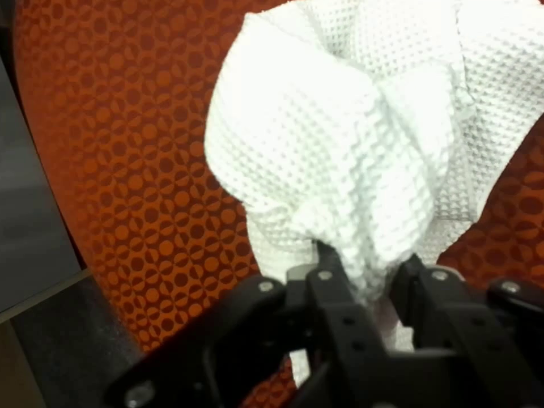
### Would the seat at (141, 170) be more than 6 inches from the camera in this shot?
yes

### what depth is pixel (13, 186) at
The camera is 89.7 centimetres from pixel (13, 186).

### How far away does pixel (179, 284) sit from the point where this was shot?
Its depth is about 35.5 centimetres.

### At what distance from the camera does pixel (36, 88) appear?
Looks like 35.8 centimetres.

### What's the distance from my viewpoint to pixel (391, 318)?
About 16.1 centimetres from the camera.

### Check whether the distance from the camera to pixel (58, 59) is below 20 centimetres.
no

